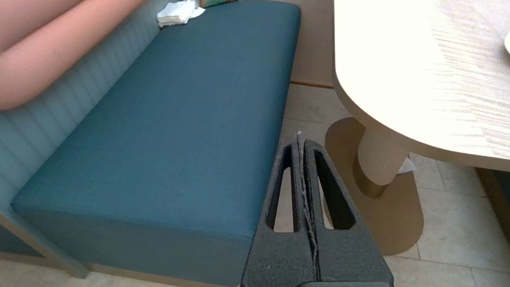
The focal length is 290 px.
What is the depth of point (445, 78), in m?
0.45
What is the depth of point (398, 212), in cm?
117.1
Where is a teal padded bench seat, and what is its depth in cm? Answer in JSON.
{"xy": [141, 196], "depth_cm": 61.6}
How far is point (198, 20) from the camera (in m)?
1.17
